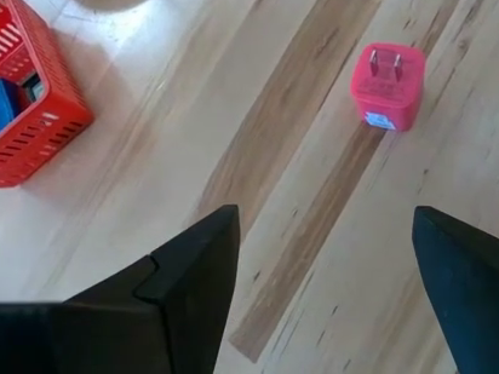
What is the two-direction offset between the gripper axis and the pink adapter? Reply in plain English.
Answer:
I'd say 4.1 cm to the right and 2.2 cm up.
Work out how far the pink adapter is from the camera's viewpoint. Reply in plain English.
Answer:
Its depth is about 19.9 cm.
